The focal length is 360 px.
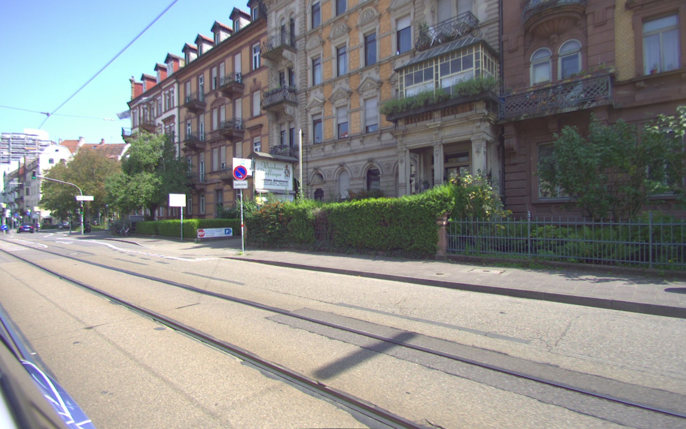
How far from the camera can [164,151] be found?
110 ft

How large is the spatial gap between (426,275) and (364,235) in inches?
161

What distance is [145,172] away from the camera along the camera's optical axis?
30.9 metres

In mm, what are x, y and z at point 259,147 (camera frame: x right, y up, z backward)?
(-6099, 4935, -27676)

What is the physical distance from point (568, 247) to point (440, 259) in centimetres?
332

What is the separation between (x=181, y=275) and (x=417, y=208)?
7.33 metres

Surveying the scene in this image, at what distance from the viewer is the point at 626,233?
10.2m

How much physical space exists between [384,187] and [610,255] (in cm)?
1204

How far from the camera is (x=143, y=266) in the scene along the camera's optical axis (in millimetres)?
12263

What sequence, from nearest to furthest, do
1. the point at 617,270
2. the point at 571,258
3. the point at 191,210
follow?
the point at 617,270 < the point at 571,258 < the point at 191,210

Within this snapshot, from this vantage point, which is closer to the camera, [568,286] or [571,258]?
[568,286]

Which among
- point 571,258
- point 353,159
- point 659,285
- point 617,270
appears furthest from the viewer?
point 353,159

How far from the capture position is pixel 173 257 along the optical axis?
1558 cm

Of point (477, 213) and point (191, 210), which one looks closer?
point (477, 213)

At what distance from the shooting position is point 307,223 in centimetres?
1486

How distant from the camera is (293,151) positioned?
951 inches

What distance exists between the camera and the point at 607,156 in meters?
9.15

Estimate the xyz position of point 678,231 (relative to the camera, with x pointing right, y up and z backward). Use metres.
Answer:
(7.75, -0.41, -8.11)

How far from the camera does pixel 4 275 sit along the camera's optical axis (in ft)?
36.1

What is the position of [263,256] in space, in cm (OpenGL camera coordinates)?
(-299, -170, -1436)

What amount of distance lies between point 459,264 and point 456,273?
1314 mm

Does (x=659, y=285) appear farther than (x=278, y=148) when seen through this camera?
No

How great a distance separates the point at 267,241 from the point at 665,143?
1399 cm
